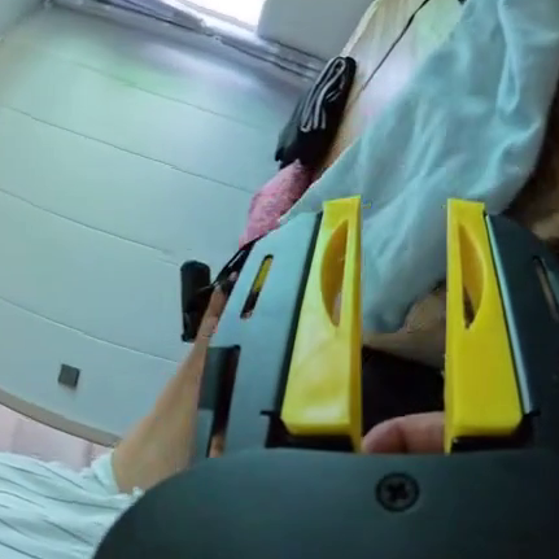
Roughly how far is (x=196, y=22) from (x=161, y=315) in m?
2.37

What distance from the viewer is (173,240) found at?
2435mm

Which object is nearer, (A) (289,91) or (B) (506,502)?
(B) (506,502)

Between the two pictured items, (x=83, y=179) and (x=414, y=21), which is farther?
(x=83, y=179)

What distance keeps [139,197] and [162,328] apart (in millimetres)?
884

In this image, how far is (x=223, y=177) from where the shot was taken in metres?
2.65

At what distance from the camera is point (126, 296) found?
89.07 inches

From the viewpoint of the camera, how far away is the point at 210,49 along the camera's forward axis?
2.89 meters

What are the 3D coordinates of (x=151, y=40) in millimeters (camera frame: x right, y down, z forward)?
(-1318, -2018, 2836)

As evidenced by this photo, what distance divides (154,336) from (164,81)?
2.00 meters

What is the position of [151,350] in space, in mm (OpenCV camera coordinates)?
(-792, 434, 2213)

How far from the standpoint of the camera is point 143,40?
2.82m

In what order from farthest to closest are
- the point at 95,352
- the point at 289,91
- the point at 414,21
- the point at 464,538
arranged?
the point at 289,91 > the point at 95,352 > the point at 414,21 > the point at 464,538

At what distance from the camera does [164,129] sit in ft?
8.68

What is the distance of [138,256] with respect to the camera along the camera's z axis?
2349 millimetres

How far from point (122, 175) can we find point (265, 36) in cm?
166.6

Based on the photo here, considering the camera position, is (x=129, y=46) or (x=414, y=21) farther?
(x=129, y=46)

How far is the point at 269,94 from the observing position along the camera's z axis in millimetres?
2964

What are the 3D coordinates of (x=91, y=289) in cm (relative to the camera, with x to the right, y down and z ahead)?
(-118.8, 9.6, 221.6)

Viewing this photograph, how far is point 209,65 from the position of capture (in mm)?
2900

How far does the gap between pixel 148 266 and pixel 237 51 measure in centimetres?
196.8

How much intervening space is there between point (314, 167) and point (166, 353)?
1.45 metres

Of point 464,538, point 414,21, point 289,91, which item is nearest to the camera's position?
point 464,538
